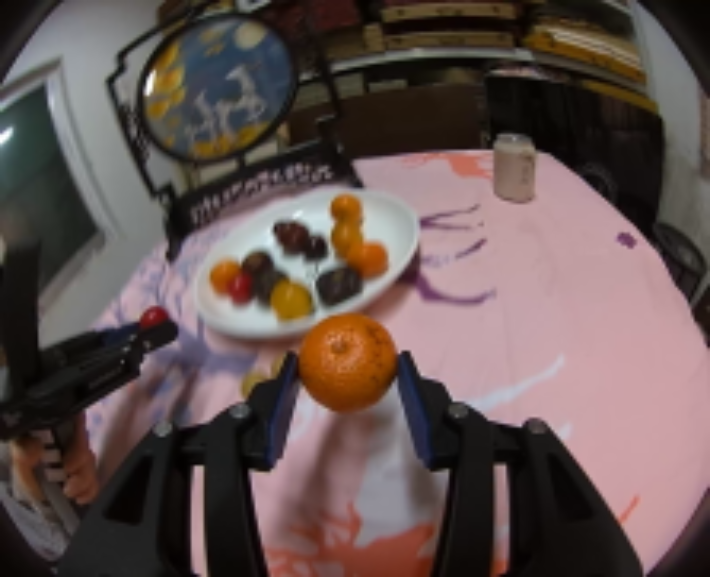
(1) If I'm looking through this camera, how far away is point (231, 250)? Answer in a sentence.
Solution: It's 33.8 cm away.
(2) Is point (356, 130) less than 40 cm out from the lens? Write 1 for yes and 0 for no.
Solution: 0
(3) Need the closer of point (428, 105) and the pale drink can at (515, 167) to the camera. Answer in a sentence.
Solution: I'd say the pale drink can at (515, 167).
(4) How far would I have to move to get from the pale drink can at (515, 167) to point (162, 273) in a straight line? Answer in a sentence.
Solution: I'd say 59.8 cm.
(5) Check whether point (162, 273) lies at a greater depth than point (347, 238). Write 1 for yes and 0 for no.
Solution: 1
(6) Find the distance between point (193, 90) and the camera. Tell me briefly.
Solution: Depth: 31.9 cm.
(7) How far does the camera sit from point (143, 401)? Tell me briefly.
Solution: 20.5 cm or so.
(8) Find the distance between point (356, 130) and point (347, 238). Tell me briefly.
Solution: Close to 98.2 cm.
